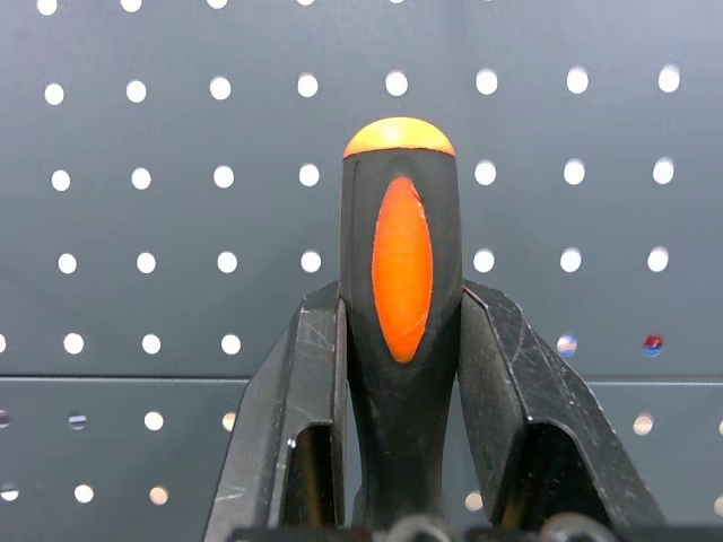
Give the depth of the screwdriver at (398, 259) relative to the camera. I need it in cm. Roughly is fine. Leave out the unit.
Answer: 8
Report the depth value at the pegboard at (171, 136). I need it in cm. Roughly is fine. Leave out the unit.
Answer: 14
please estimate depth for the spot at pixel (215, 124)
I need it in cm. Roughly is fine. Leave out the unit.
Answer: 14
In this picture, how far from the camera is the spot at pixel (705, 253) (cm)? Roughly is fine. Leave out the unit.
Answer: 13
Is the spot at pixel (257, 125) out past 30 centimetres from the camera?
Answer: No
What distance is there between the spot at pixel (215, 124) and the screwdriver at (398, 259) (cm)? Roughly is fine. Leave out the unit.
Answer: 9
